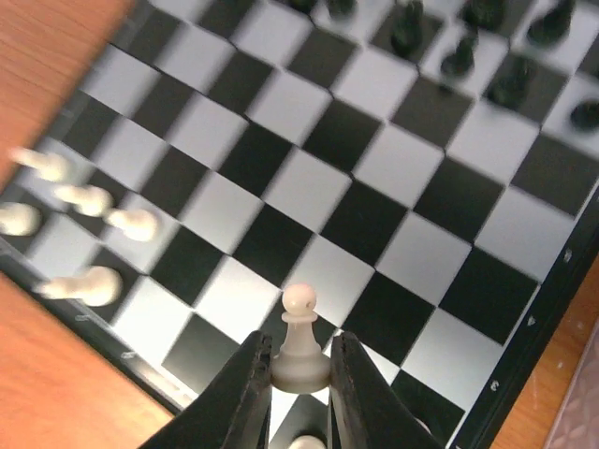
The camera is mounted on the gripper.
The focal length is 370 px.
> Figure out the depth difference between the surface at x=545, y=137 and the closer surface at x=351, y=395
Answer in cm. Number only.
10.8
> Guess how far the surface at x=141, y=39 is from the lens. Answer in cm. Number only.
21.0
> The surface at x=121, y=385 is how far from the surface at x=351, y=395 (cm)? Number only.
17.8
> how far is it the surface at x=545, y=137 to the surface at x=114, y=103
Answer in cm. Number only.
22.3
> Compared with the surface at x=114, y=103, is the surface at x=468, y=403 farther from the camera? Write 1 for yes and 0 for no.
0
